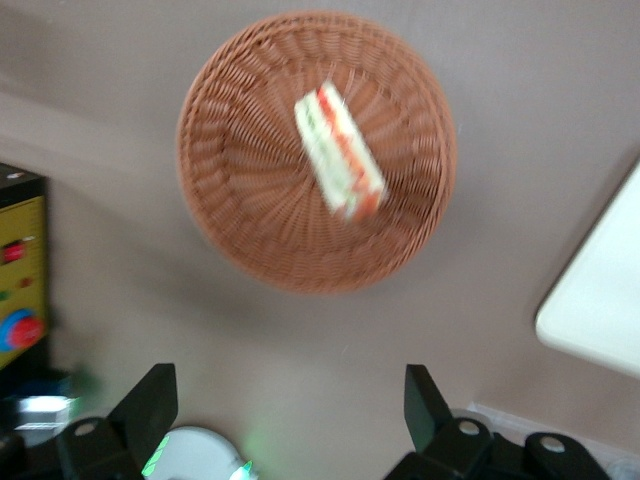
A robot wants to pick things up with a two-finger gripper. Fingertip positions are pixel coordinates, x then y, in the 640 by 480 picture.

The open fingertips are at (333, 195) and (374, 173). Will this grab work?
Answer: No

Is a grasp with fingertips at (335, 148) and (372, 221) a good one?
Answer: No

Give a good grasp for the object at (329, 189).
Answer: [[319, 198], [389, 170]]

